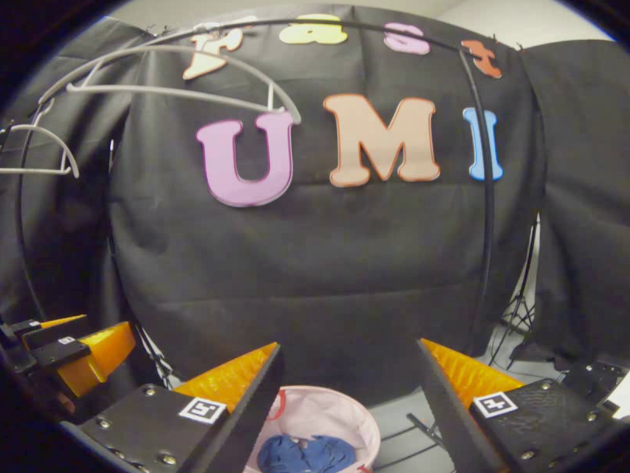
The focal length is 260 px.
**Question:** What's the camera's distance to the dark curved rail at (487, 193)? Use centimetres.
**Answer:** 35.6 cm

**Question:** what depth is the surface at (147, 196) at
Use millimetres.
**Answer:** 596 mm

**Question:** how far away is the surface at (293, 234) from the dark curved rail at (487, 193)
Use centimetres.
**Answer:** 50.6 cm

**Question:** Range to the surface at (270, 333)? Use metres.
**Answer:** 0.738 m

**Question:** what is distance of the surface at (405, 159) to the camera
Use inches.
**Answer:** 26.2 in

